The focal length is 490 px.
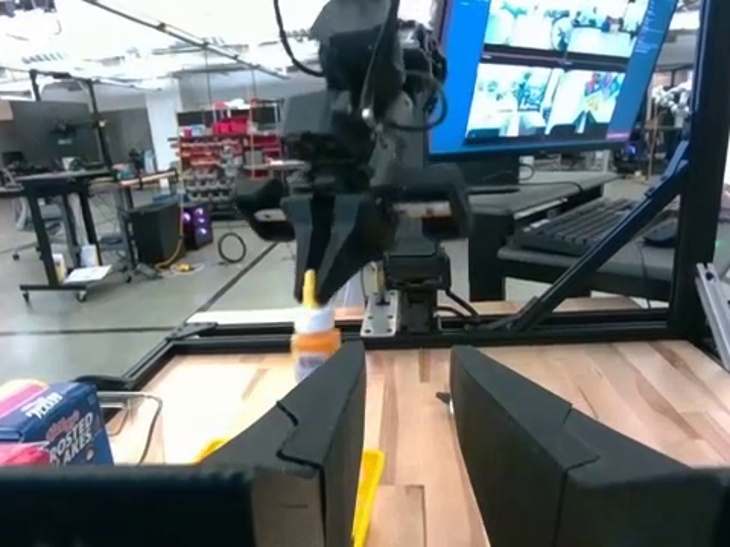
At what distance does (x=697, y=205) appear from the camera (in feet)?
2.01

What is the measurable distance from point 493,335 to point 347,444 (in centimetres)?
63.4

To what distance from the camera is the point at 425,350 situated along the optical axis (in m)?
0.69

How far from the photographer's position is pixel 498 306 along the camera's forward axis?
82.4 centimetres

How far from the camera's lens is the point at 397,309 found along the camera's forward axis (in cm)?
71.5

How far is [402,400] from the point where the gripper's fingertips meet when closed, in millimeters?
473

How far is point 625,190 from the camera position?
127.6cm

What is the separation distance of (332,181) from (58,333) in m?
3.42

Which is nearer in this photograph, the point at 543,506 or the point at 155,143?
the point at 543,506

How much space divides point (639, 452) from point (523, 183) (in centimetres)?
121.0

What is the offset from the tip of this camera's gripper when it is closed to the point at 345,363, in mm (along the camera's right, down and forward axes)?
(-13, -3, -15)

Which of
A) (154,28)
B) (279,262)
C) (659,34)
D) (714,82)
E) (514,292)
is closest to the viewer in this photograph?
(714,82)

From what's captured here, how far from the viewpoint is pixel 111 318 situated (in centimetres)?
335.0

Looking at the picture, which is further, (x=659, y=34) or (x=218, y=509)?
(x=659, y=34)

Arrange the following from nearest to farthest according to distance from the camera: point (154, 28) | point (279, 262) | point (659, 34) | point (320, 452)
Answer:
1. point (320, 452)
2. point (659, 34)
3. point (279, 262)
4. point (154, 28)

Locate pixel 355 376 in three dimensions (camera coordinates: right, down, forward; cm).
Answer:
(-0.2, 1.8, 8.8)

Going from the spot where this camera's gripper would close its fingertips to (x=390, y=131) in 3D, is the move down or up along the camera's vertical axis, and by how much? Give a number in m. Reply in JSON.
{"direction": "up", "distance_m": 0.131}

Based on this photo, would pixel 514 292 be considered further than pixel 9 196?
No

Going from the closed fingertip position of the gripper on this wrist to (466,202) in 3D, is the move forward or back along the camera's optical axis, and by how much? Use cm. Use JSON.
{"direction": "forward", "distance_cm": 22.9}

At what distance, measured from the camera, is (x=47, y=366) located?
2685mm

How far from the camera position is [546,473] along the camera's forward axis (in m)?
0.06

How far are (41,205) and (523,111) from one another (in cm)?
402.5

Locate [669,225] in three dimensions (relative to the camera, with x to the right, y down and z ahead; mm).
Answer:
(543, -85, 873)

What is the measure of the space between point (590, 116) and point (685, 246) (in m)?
0.62

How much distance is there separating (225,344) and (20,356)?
2.82 meters

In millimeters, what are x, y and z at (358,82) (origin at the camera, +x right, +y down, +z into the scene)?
(-5, -140, 363)

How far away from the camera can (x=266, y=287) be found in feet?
12.17
